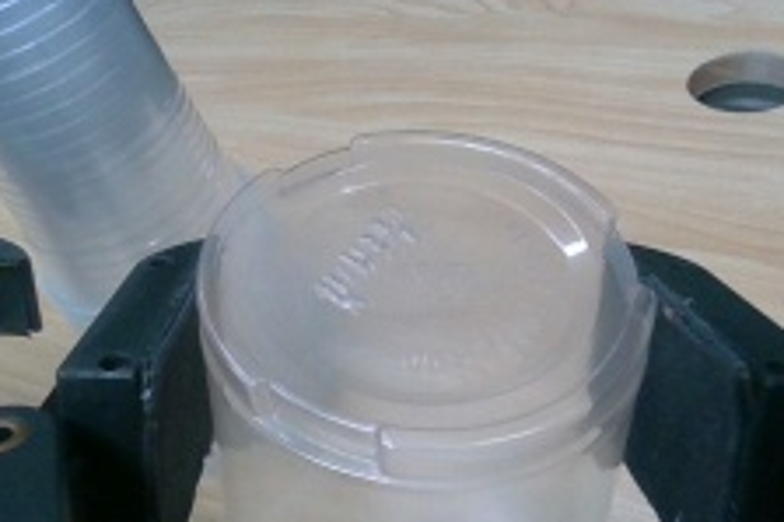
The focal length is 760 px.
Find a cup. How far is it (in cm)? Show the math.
Pixel: (425, 303)
Endpoints: (215, 409), (631, 409)
Size in the image = 631 - 215 = 416 px
Actual size ≈ 4.3 cm
Depth = focal length * actual size / size in the image = 760 * 4.3 / 416 = 7.9 cm
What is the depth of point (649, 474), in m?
0.087
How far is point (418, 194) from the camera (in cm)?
8.6
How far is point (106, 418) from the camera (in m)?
0.068
